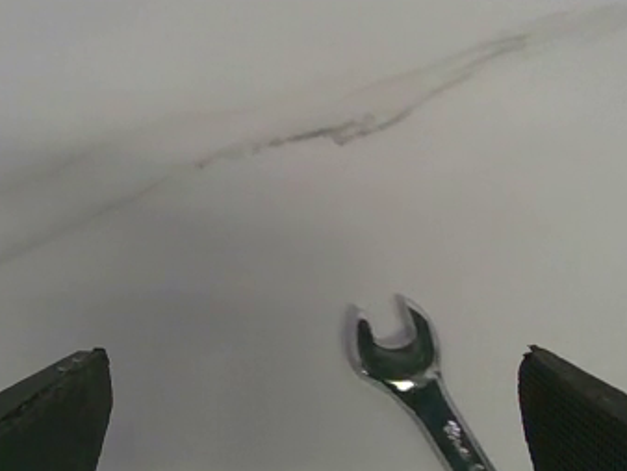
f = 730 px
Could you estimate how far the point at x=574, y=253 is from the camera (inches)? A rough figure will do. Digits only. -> 10
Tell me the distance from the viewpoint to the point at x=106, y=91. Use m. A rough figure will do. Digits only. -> 0.24
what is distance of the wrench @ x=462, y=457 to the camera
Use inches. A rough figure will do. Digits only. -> 9
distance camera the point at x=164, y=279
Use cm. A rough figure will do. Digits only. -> 23
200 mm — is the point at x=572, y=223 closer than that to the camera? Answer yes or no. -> No
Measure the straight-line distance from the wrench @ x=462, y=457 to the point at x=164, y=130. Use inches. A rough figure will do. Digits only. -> 6
